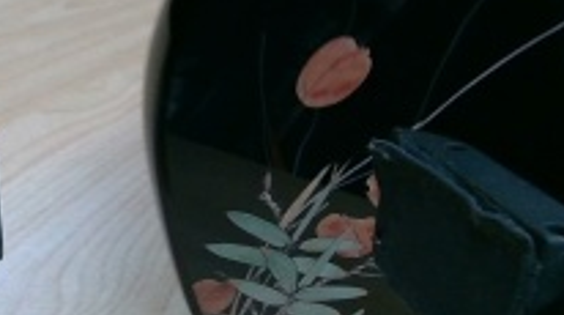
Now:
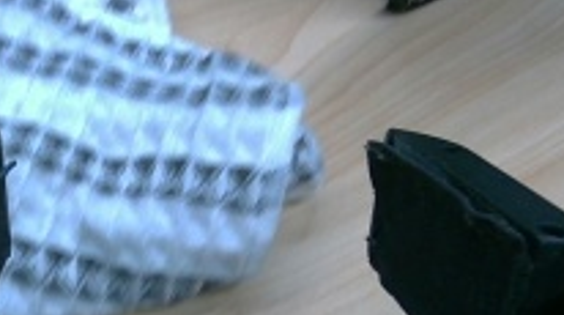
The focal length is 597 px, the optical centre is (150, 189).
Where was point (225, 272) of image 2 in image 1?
out of view
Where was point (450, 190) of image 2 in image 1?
on the gripper
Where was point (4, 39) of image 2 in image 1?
out of view
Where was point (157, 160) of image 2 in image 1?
out of view
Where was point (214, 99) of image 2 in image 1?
out of view
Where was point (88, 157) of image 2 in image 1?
out of view
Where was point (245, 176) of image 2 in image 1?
out of view
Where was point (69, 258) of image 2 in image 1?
out of view
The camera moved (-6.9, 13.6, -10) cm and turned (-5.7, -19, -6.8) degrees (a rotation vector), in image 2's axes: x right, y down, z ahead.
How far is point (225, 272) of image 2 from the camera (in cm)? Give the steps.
Same point in image 1: out of view, so can't triangulate
Depth: about 18.2 cm
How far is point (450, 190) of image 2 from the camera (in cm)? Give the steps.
Same point in image 1: it moves with the camera, so can't triangulate
Depth: about 8.2 cm
